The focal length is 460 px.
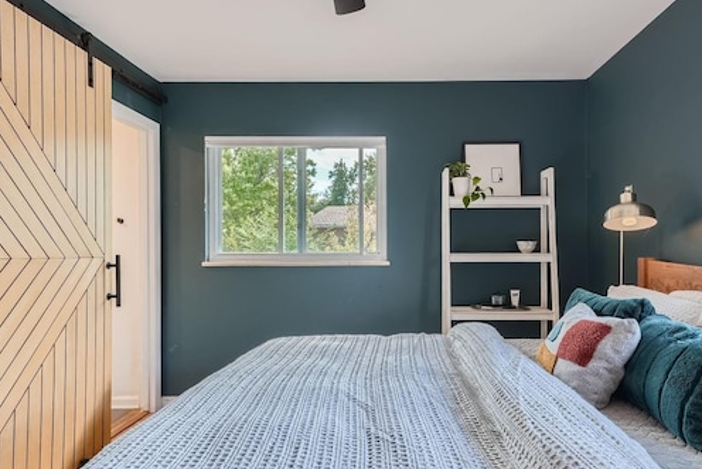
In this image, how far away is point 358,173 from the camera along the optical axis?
11.4 feet

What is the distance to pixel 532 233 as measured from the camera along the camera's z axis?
3292 mm

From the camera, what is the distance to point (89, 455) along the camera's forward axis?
248 centimetres

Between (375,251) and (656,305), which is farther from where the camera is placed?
(375,251)

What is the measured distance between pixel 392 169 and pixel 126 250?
200cm

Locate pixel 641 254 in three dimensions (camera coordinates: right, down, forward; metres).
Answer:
(1.66, 0.11, 2.51)

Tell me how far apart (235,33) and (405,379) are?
2139mm

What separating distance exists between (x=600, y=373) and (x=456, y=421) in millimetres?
514

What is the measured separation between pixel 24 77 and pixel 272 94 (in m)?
1.57

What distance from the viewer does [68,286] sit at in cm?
239

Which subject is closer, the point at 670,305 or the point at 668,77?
the point at 670,305

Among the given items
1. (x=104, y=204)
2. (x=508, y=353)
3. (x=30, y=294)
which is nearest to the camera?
(x=508, y=353)

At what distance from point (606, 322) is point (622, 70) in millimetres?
2044

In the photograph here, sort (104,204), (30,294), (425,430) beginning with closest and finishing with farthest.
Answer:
(425,430)
(30,294)
(104,204)

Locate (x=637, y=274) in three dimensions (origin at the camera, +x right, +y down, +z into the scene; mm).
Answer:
(1615, 223, 2474)

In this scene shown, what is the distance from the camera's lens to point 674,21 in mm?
2198

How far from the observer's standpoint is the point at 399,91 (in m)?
3.37

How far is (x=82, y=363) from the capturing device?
246 centimetres

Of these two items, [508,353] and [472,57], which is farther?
[472,57]

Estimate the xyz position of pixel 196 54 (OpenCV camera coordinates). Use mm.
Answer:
(-943, -1103, 3005)

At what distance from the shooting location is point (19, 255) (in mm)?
2093

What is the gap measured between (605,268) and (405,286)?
4.45 ft

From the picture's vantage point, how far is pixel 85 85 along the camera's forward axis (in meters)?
2.59
